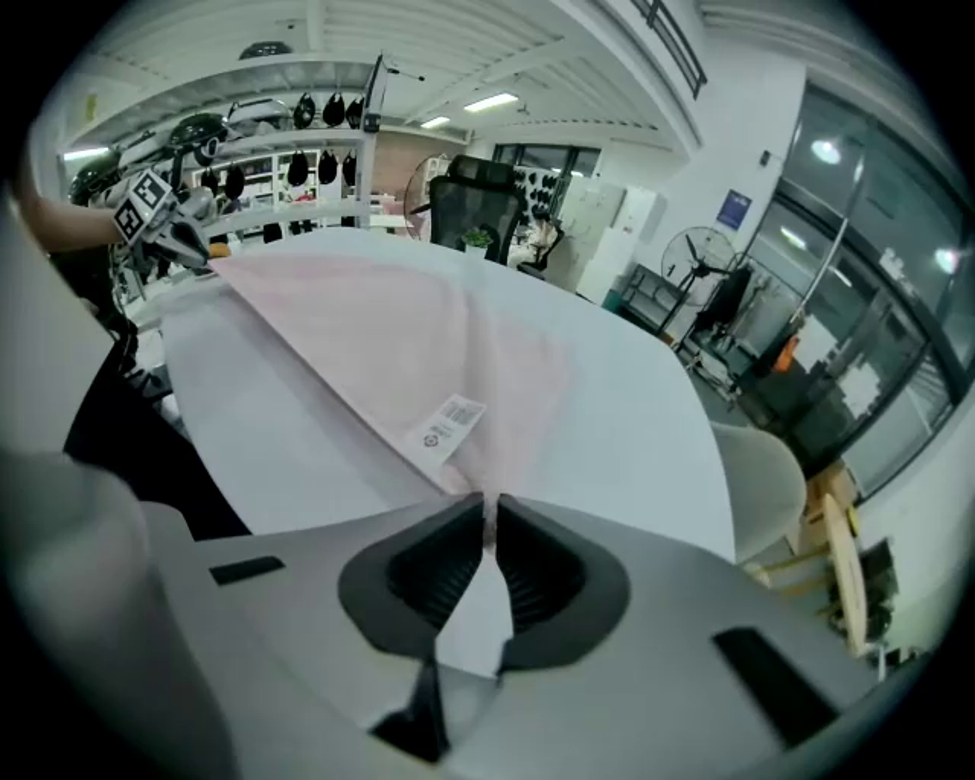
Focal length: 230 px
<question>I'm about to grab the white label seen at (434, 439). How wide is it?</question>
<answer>around 3.2 centimetres</answer>
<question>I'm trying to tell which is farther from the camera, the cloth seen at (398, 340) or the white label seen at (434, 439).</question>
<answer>the cloth</answer>
